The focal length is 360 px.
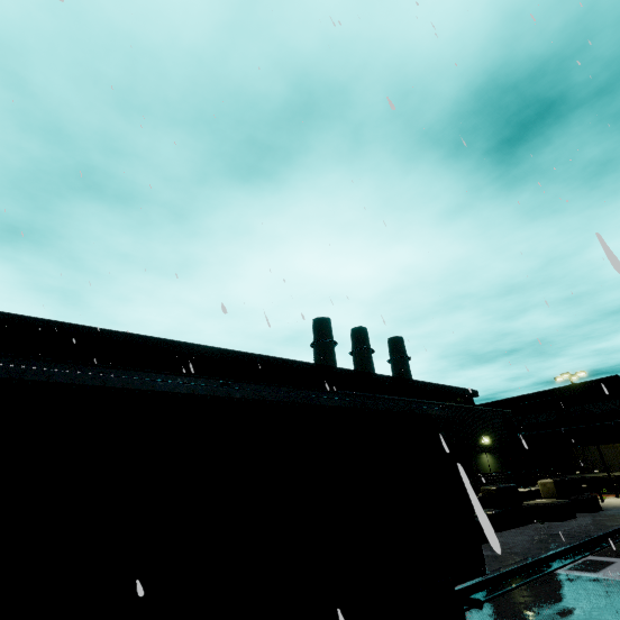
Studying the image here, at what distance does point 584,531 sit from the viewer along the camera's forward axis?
15.4 m

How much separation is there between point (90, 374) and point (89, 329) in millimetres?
17583

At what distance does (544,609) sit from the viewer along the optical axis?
8.07m

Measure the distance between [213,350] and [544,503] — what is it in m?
20.1

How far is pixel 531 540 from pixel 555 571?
3.82m

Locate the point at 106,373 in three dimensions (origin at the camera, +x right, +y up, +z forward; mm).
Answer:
(-2249, -708, 3927)

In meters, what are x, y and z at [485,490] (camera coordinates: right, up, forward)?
(8.87, -9.25, 18.56)

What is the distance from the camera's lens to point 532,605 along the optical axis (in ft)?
27.3

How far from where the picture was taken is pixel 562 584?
9.67 m

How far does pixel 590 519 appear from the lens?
18.8 metres

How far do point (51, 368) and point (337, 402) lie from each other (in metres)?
3.79

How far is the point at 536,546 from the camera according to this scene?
1319cm

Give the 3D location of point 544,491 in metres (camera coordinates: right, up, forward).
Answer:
(14.07, -11.06, 22.09)

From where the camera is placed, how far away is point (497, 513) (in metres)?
17.2

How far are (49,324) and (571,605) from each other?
71.6ft

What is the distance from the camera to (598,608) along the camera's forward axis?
26.0 feet

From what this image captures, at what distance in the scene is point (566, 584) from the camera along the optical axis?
9.63m
